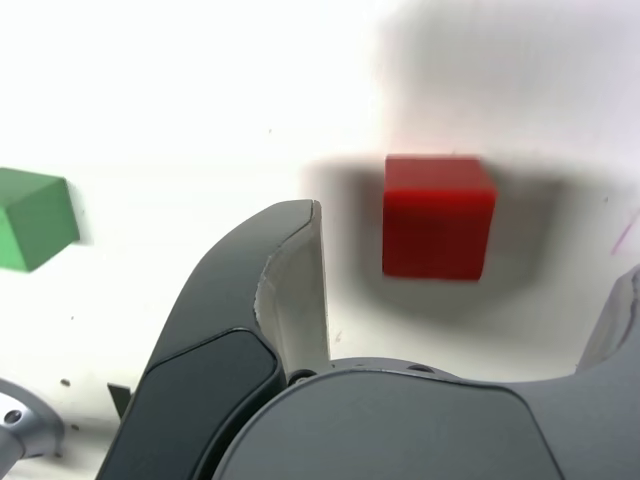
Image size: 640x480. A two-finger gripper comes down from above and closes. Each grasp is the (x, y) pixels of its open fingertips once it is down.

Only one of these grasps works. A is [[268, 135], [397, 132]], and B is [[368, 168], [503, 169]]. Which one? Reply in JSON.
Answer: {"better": "B", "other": "slips"}

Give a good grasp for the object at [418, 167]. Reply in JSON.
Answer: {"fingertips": [[358, 207], [503, 214]]}

